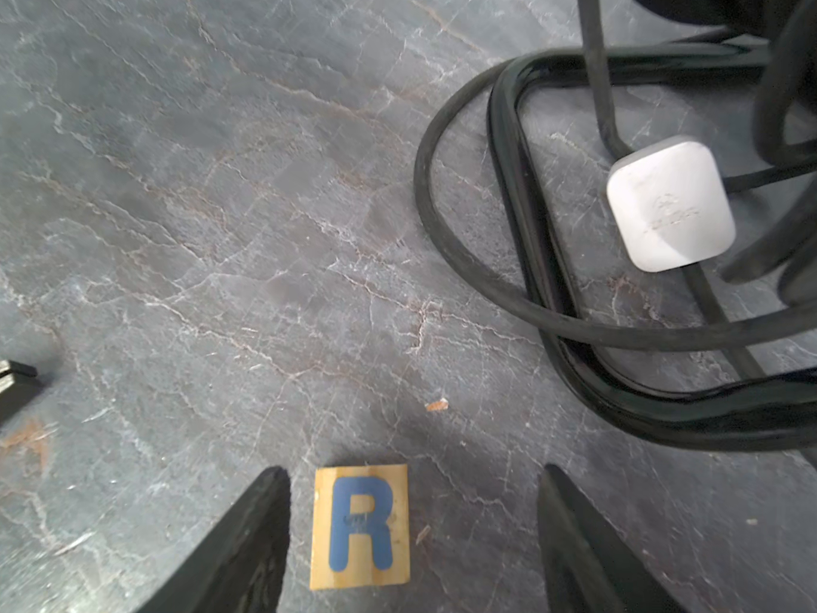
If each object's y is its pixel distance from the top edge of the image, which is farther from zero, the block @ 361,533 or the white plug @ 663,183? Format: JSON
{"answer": "the block"}
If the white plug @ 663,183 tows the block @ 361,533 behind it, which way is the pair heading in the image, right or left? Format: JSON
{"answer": "right"}
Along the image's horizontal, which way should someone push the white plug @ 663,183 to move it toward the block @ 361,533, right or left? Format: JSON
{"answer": "left"}
